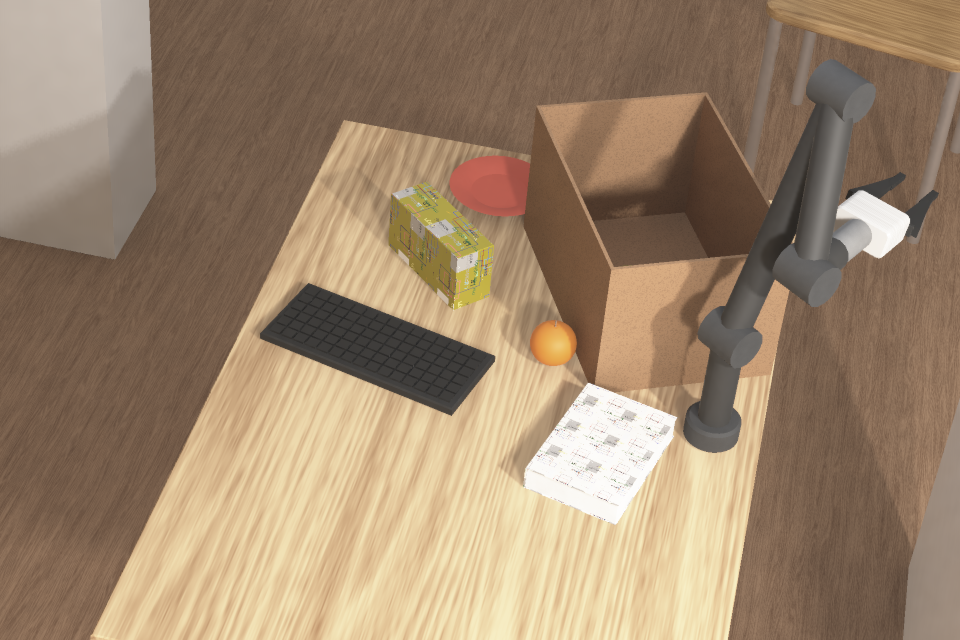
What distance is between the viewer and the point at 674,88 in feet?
15.50

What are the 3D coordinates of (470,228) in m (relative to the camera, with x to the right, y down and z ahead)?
(-0.014, -0.130, 2.902)

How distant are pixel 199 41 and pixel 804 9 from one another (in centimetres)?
143.7

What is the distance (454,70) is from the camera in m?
4.72

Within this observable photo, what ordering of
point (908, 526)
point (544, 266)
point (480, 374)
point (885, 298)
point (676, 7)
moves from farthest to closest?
point (676, 7), point (885, 298), point (908, 526), point (544, 266), point (480, 374)

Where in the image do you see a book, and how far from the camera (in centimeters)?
(600, 453), 265.4 centimeters

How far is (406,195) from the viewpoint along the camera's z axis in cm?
295.1

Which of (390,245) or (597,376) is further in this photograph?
(390,245)

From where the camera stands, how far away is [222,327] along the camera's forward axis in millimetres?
3966

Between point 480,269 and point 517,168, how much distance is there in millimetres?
326

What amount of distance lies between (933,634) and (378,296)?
3.245ft

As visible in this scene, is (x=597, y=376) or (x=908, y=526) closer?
(x=597, y=376)

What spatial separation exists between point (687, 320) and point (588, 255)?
159 millimetres

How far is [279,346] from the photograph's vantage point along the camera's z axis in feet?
9.25

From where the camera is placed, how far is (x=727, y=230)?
9.674ft

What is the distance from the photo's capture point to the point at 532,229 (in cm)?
302.1

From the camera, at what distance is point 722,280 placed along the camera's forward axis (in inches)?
106.75

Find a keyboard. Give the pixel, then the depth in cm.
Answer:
(379,348), 281.1 cm

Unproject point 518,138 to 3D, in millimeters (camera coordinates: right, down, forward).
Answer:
(86, -403, 4526)
